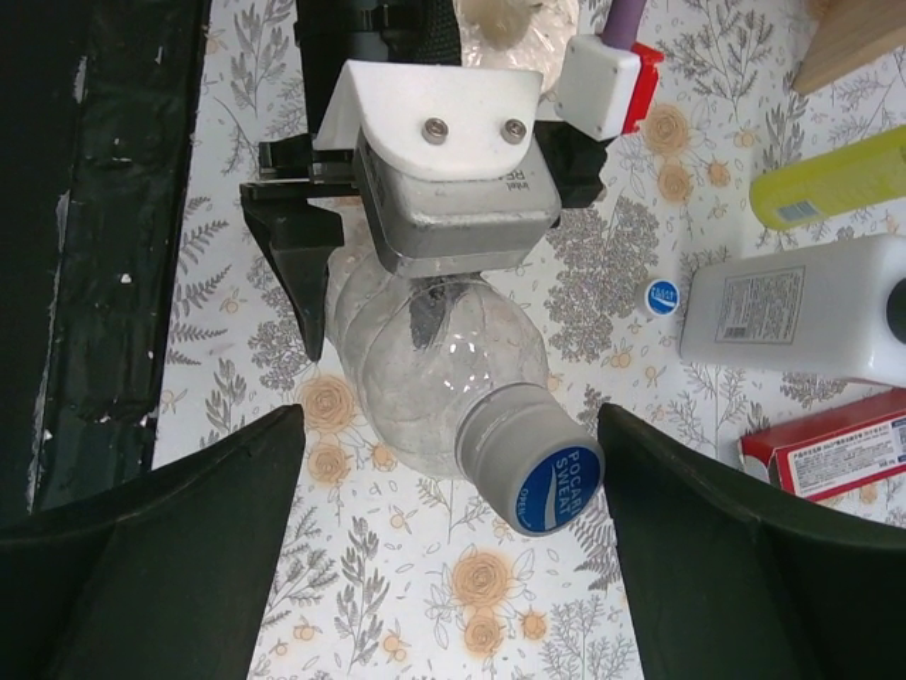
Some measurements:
1. Does the bottle seen at (818, 308) come after or before the image centre in a left-to-right scan?
After.
2. In an image editor, if I drag the gripper horizontally until it overlaps the bottle seen at (818, 308), which direction, right or left, do I drag?
Right.
3. For a narrow frame that holds only half the photo, right or left, which half should go in so the red box seen at (826, 454) is excluded?
Left.
